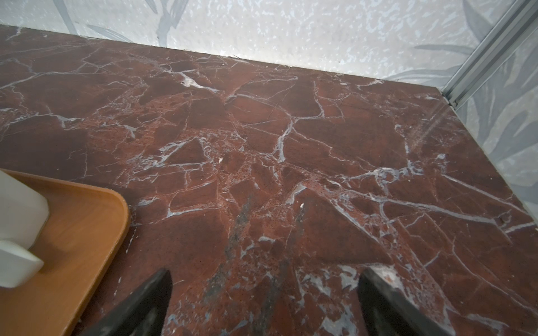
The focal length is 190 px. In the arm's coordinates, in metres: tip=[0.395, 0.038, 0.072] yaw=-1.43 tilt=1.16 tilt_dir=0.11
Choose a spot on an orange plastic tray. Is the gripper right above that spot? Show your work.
Orange plastic tray: pixel (79, 240)
Spot straight below the gripper: (255, 298)
Offset right in the picture ≈ -0.144 m
Offset up in the picture ≈ 0.037 m
Picture right, in the arm's axes = (cos(yaw), sin(yaw)) = (cos(-1.43), sin(-1.43)) = (0.140, -0.990)
Picture up, in the arm's axes = (-sin(yaw), cos(yaw)) = (0.990, 0.140)
Move = offset right × picture right + offset up × picture up = -0.144 × (0.140, -0.990) + 0.037 × (0.990, 0.140) = (0.016, 0.148) m
Target = tip + move = (0.395, 0.038) + (0.016, 0.148) = (0.411, 0.186) m
Length of the move = √(0.016² + 0.148²) = 0.149 m
Lined up (within 0.02 m)? 0.149 ≥ 0.02, so no
